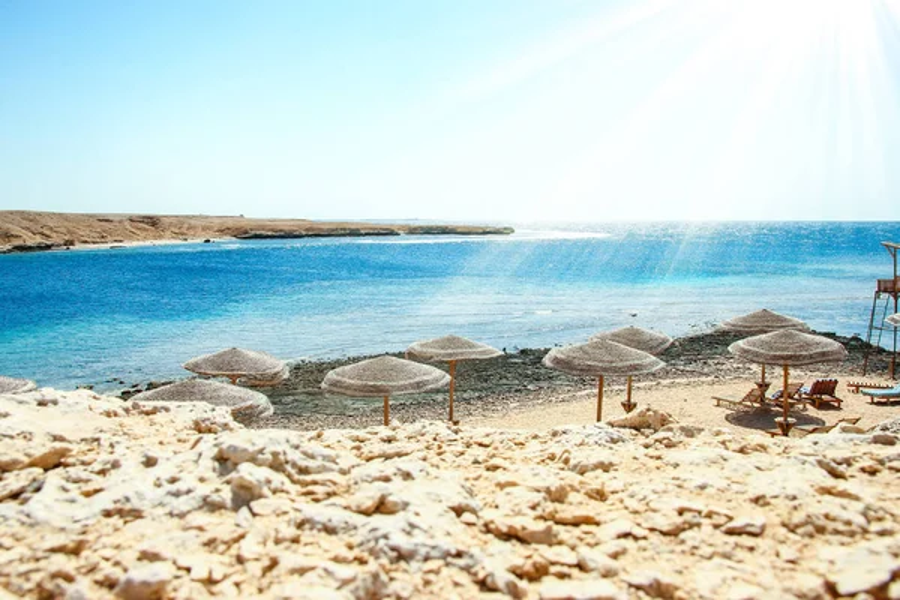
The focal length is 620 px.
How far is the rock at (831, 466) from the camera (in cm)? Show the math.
Opposite edges: (817, 457), (847, 477)
True size: about 28.4 cm
Size in pixels = sqrt((847 - 817)^2 + (477 - 457)^2) = 36 px
Distance = focal length * true size / size in pixels = 620 * 28.4 / 36 = 489.1 cm
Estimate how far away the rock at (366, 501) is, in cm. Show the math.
Opposite edges: (348, 505), (386, 492)
True size: about 26.9 cm
Size in pixels = sqrt((386 - 348)^2 + (505 - 492)^2) = 40 px
Distance = focal length * true size / size in pixels = 620 * 26.9 / 40 = 416.9 cm
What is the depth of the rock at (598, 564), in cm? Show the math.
Opposite edges: (576, 556), (618, 568)
True size: about 25.5 cm
Size in pixels = sqrt((618 - 576)^2 + (568 - 556)^2) = 44 px
Distance = focal length * true size / size in pixels = 620 * 25.5 / 44 = 359.3 cm
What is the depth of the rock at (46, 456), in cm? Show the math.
Opposite edges: (26, 467), (67, 446)
True size: about 35.1 cm
Size in pixels = sqrt((67 - 26)^2 + (467 - 446)^2) = 46 px
Distance = focal length * true size / size in pixels = 620 * 35.1 / 46 = 473.1 cm
